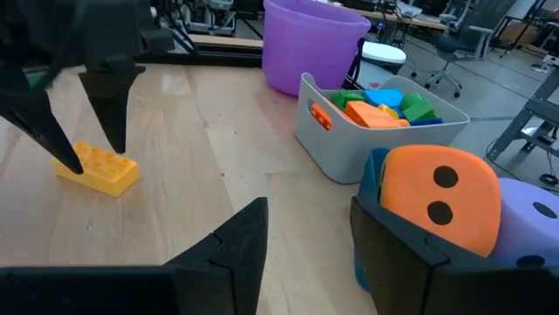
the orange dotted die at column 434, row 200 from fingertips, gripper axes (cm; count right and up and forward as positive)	[+10.0, -4.4, +8.5]
